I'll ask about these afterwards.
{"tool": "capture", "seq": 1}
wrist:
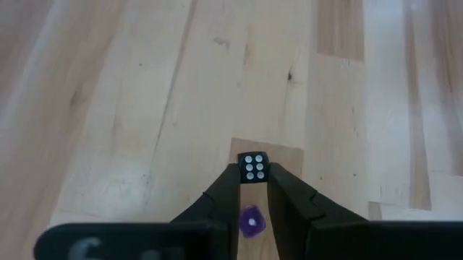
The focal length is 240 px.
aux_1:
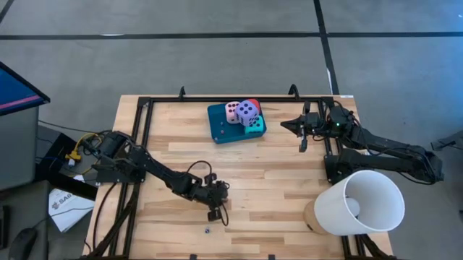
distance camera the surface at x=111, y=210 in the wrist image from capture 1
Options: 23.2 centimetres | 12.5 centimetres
12.5 centimetres
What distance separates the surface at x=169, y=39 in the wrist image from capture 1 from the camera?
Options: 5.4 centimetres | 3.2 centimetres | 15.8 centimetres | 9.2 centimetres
15.8 centimetres
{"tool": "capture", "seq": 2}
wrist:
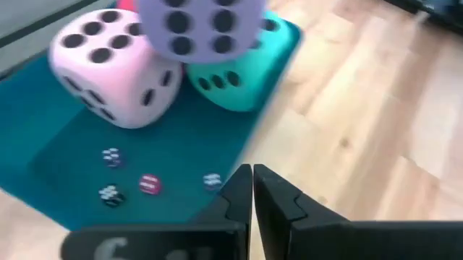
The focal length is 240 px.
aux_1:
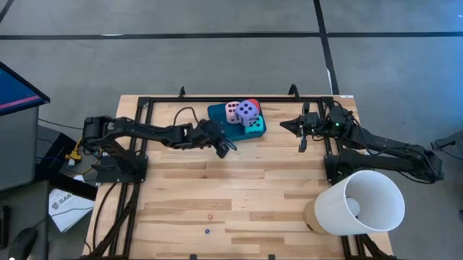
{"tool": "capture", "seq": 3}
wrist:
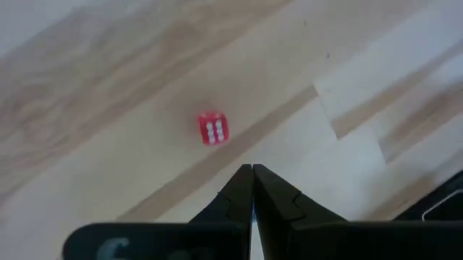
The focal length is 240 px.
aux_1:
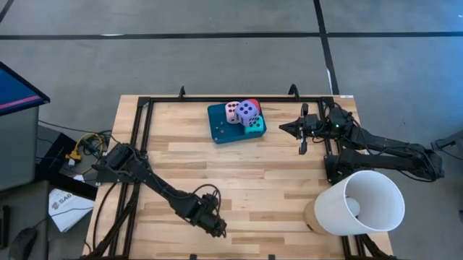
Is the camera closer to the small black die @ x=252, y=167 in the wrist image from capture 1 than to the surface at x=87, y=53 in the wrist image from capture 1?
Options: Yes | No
Yes
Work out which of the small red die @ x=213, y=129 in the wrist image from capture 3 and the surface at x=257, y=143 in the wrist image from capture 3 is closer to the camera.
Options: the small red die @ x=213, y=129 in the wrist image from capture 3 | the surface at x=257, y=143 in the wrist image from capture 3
the small red die @ x=213, y=129 in the wrist image from capture 3
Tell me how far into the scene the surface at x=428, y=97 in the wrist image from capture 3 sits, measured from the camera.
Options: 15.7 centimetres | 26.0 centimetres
15.7 centimetres
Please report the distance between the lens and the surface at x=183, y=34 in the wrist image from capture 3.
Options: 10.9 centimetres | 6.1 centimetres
10.9 centimetres
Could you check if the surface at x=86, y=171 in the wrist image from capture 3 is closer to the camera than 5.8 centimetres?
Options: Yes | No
No
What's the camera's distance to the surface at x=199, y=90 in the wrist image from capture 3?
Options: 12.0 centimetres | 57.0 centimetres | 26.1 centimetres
12.0 centimetres
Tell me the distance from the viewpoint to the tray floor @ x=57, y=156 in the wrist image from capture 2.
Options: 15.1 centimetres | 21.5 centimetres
21.5 centimetres
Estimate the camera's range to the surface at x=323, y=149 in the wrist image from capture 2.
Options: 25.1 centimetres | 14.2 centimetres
25.1 centimetres
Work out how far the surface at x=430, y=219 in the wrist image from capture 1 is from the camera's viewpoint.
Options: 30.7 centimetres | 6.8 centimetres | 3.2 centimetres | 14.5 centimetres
14.5 centimetres
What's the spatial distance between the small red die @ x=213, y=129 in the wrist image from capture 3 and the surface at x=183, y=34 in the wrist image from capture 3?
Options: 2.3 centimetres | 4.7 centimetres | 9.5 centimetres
4.7 centimetres
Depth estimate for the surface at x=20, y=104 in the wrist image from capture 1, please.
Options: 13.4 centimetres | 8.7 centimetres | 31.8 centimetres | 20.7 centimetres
13.4 centimetres
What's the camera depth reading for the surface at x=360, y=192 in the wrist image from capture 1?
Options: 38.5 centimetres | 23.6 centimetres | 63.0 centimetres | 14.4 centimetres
14.4 centimetres
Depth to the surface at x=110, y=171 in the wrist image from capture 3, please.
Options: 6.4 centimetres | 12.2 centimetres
12.2 centimetres
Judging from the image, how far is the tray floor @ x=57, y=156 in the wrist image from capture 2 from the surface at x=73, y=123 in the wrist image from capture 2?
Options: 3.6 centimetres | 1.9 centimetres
3.6 centimetres
